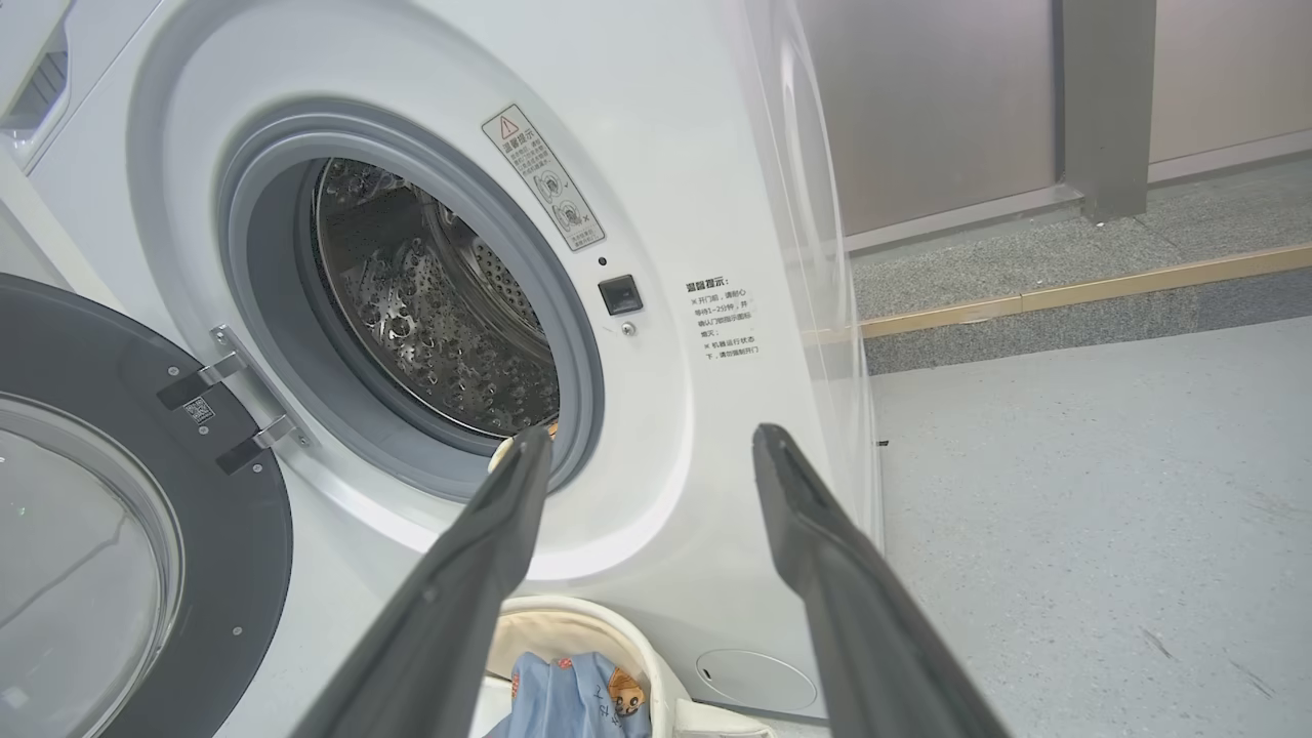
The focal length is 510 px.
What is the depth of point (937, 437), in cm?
75.9
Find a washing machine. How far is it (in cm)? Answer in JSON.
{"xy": [617, 295], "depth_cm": 30.2}
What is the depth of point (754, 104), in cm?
22.6
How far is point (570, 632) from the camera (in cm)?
47.8
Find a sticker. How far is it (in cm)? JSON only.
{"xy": [507, 129], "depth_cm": 26.8}
